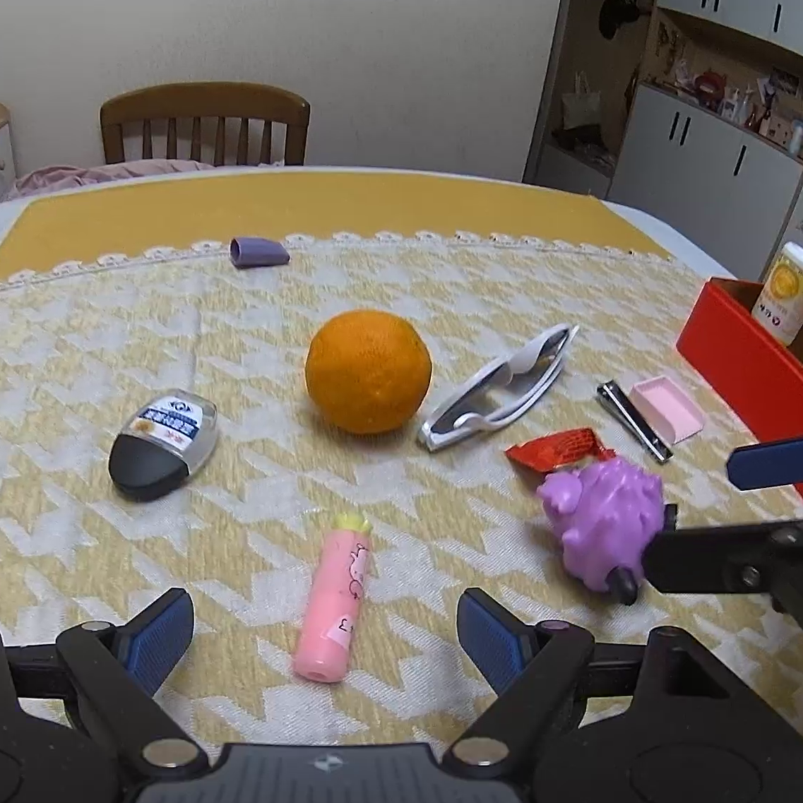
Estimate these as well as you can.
(1) Could you tell me the width of the pink tube?
Solution: 17 millimeters
